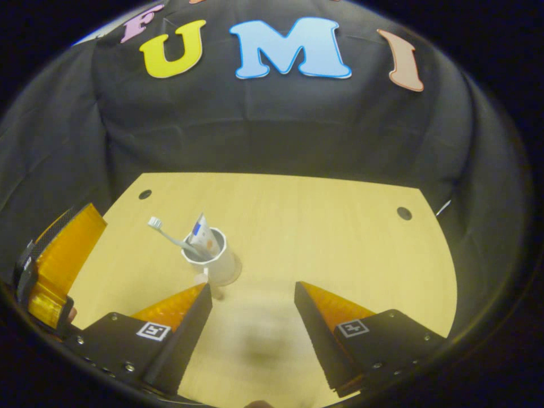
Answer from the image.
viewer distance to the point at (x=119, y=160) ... 66.6cm
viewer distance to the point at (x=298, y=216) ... 48.0cm
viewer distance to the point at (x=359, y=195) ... 53.8cm
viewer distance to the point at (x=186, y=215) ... 48.4cm
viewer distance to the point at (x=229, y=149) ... 66.9cm
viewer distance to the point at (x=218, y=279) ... 30.2cm
